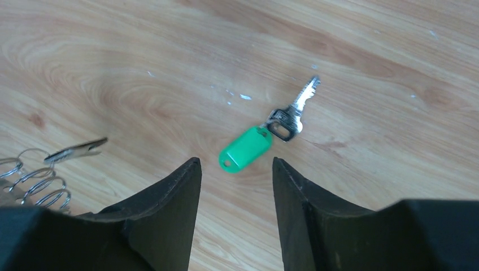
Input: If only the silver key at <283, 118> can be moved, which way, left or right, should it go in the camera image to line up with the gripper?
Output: left
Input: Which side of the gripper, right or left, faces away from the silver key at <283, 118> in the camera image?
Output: left
